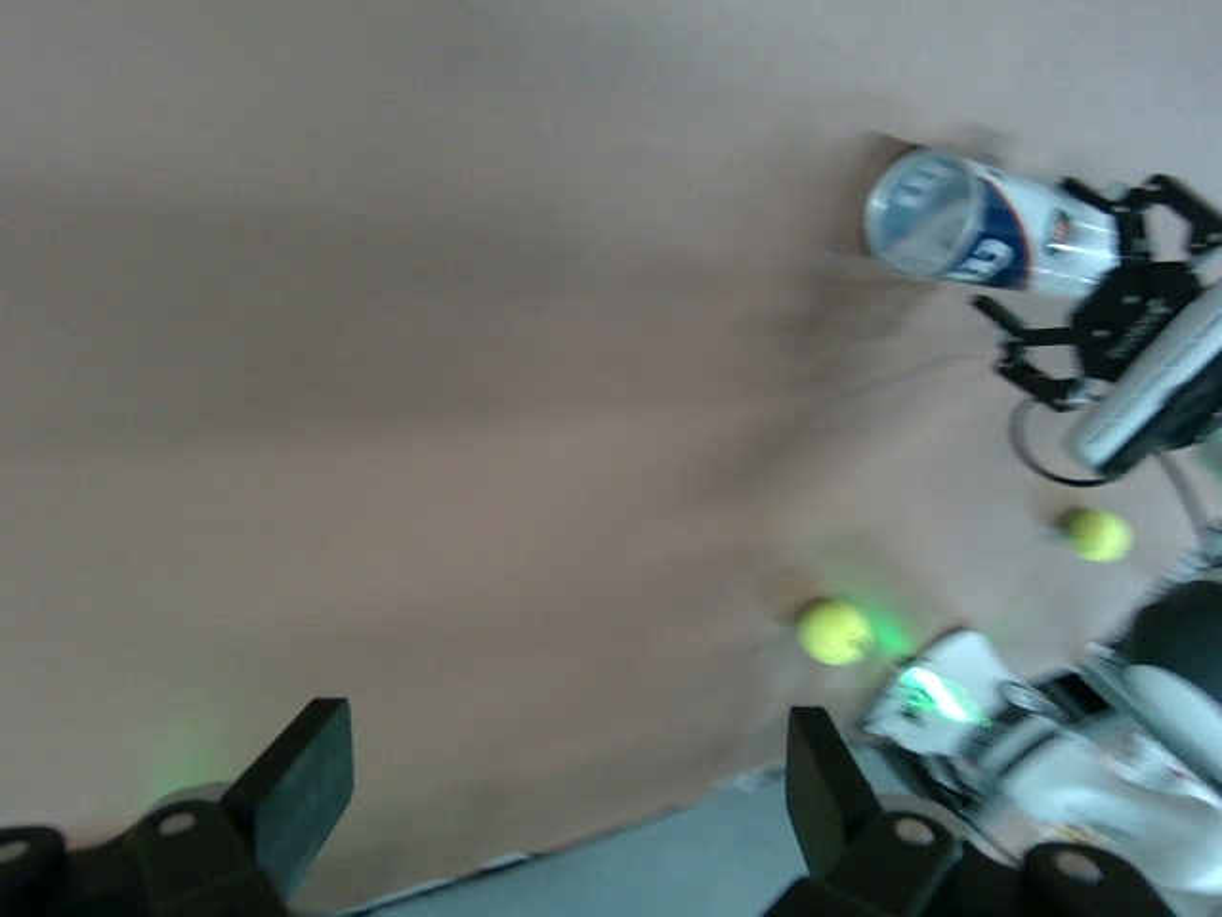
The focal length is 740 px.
> how wide is the can near (948, 218), more than 1.8 in?
yes
> Could you estimate how far the can near (948, 218) is from the camera? Answer in a sentence.
Measured from the camera, the can near (948, 218) is 17.3 in away.
